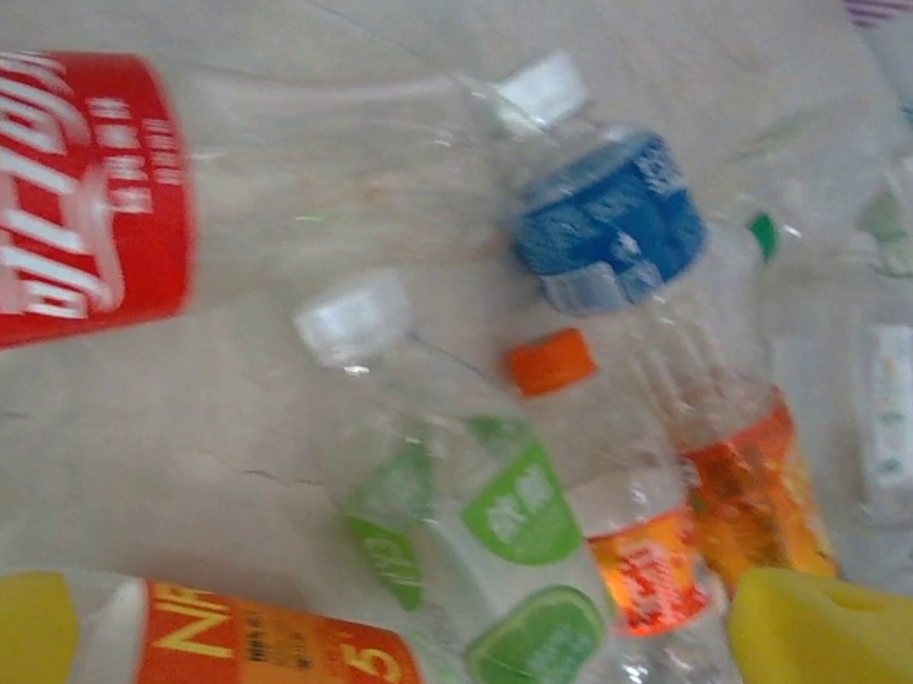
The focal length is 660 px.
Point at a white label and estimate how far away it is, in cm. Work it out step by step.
Pixel: (897, 447)
Edges: (896, 326), (896, 484)
Size in the image = 484 - 326 = 158 px
Physical size ≈ 8.9 cm
Depth = focal length · physical size / size in the image = 660 · 8.9 / 158 = 37.2 cm
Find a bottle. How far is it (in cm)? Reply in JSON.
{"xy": [62, 192], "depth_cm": 12.1}
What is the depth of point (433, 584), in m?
0.189
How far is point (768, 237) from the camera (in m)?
0.298
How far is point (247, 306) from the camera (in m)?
0.205
